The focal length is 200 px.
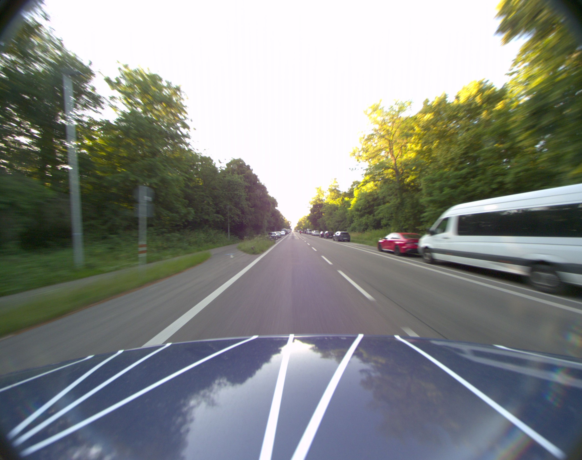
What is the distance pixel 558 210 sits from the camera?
4832 millimetres

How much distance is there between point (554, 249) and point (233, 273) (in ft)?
30.9

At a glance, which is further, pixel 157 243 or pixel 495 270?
pixel 157 243

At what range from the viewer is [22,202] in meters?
8.77

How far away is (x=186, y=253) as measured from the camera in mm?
16414

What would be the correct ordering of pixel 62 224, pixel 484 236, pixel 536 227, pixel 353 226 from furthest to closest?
pixel 353 226 > pixel 62 224 > pixel 484 236 > pixel 536 227

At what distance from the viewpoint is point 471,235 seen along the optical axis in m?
7.08

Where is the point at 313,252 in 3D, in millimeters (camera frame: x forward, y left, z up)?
(14849, -1520, -1452)

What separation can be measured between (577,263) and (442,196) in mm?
16794

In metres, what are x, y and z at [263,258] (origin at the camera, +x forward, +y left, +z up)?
(12.66, 1.76, -1.60)

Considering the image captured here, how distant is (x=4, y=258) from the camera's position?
8677mm

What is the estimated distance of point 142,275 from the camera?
7004mm

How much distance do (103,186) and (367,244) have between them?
24.8 m

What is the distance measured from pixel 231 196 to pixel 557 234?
1175 inches

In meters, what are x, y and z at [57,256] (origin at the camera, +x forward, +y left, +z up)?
(9.84, 11.32, -1.15)

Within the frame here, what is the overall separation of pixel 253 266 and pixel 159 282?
3.87m

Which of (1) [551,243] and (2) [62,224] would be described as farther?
(2) [62,224]

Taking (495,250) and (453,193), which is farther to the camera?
(453,193)

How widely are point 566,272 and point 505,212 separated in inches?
81.5

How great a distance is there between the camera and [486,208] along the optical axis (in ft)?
22.0

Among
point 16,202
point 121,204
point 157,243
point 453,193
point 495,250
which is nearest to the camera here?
point 495,250

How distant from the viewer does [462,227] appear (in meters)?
7.61

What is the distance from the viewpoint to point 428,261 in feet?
30.8
